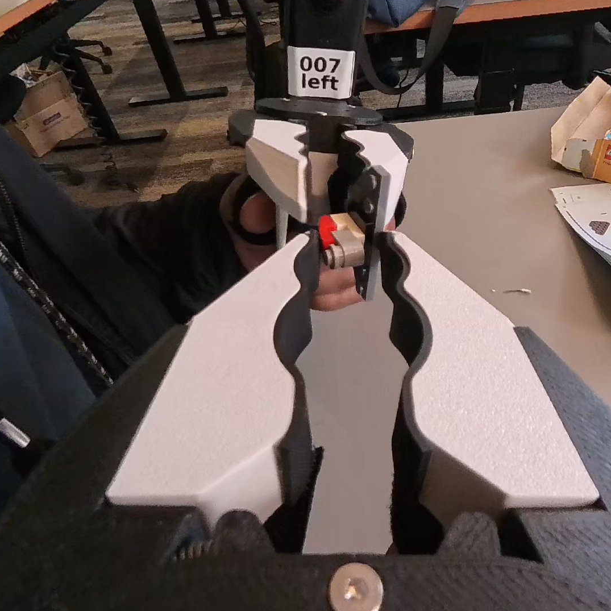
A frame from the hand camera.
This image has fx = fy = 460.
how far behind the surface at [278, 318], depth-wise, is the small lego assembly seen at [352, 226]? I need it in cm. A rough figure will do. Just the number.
5
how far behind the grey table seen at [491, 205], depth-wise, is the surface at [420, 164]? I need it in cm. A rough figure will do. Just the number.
7
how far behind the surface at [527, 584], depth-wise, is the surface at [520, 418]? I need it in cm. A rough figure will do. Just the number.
2
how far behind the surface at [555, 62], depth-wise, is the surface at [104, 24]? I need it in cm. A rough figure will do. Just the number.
286
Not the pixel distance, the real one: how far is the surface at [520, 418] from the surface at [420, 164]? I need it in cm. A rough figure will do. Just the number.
46
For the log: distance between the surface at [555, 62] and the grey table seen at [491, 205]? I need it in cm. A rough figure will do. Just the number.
104
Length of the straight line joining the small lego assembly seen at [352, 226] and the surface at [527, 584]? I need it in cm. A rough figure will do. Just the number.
12
